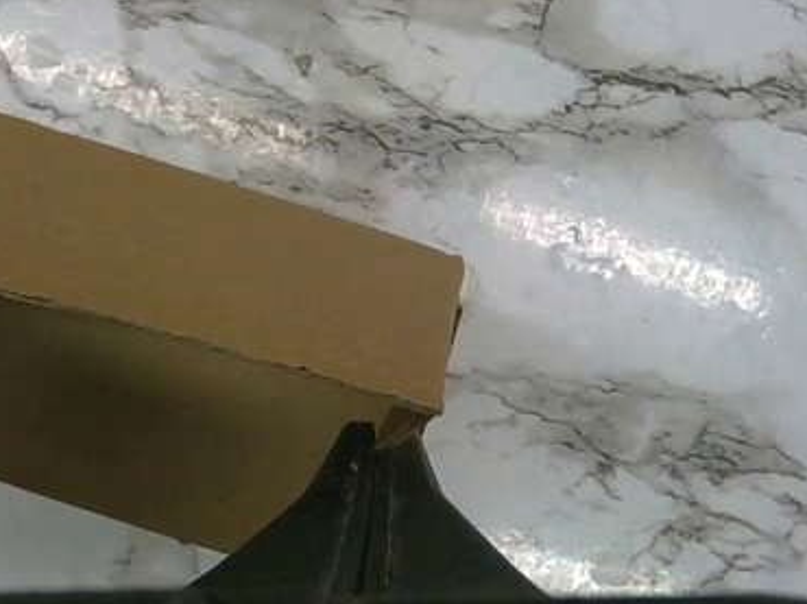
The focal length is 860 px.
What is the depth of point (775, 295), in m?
0.28
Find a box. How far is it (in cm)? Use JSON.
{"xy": [73, 371], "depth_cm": 16.5}
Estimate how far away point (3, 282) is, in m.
0.12
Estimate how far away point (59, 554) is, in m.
0.28
